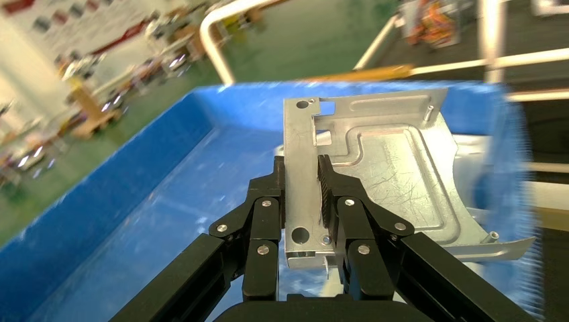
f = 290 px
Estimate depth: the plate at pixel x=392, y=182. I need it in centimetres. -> 18.3 centimetres, roughly.
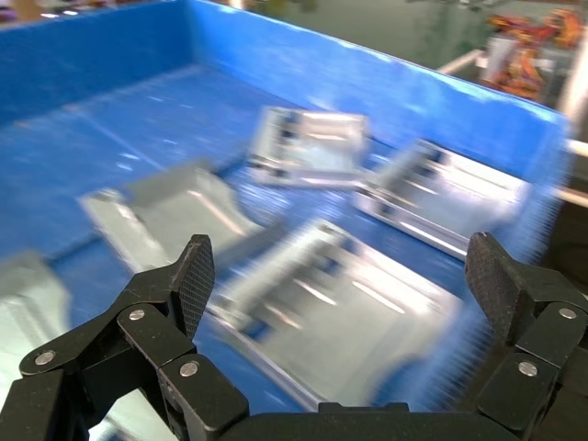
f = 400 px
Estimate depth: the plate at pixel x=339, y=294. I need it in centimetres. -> 27.3 centimetres, roughly.
